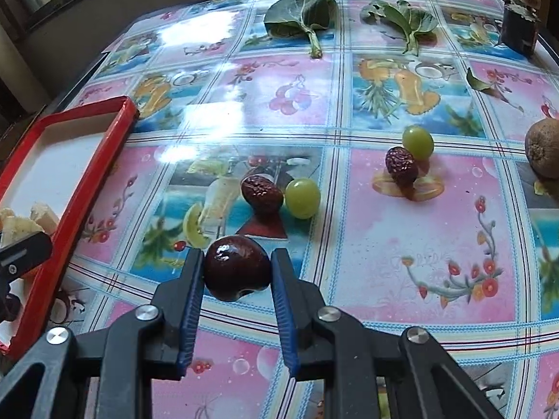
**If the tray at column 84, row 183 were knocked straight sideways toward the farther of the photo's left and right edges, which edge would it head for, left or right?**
right

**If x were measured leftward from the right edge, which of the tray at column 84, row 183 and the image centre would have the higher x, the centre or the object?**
the object

